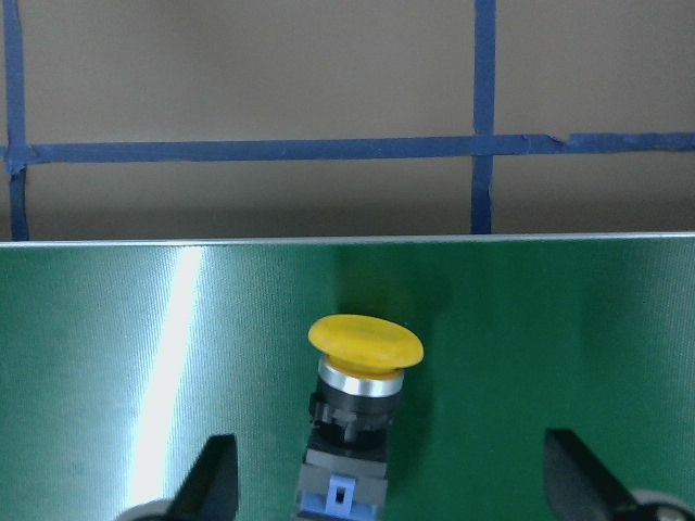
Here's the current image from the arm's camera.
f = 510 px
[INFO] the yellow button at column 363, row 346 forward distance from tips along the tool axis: 2 centimeters
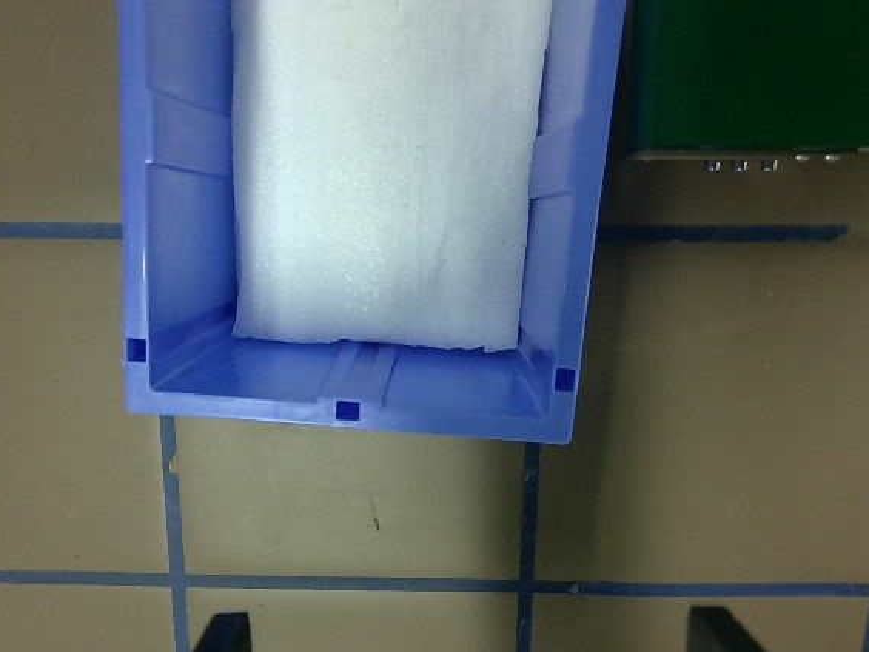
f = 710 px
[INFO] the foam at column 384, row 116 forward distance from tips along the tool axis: 24 centimeters
